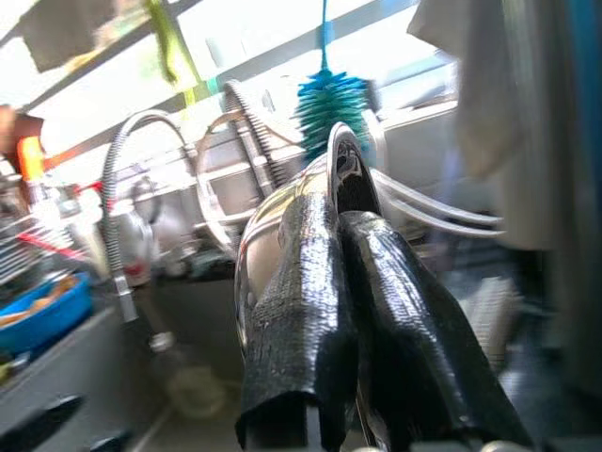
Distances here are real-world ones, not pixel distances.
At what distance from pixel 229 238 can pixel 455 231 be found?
32.7 centimetres

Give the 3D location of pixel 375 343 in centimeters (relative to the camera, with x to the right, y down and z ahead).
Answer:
(1.1, 2.0, 6.2)

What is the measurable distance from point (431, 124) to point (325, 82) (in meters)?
0.195

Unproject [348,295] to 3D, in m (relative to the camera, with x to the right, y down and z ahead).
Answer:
(0.007, 0.012, 0.063)

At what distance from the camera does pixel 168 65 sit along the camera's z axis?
0.579m

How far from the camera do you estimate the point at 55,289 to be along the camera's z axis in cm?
65.6

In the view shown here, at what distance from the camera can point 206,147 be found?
1.882ft

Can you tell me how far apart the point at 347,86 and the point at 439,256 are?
22.0 cm

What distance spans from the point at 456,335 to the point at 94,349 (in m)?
0.673

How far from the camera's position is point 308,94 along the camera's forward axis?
11.38 inches

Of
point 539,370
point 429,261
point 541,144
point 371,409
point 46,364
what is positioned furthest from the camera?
point 46,364

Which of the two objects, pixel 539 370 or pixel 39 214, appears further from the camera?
pixel 39 214

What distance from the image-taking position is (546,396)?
0.241 meters

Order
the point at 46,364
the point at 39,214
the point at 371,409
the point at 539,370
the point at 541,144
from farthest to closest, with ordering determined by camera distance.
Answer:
the point at 39,214 > the point at 46,364 > the point at 539,370 > the point at 541,144 > the point at 371,409

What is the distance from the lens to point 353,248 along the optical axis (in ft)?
0.248

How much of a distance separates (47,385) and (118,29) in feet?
1.797

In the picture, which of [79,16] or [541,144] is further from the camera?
[79,16]

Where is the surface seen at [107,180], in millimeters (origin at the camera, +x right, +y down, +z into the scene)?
(-196, -39, 371)

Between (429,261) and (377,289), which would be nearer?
(377,289)

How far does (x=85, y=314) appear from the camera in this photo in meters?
0.619

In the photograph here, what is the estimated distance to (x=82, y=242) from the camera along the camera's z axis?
2.443ft

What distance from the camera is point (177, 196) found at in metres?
0.671

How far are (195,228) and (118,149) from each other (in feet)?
0.858
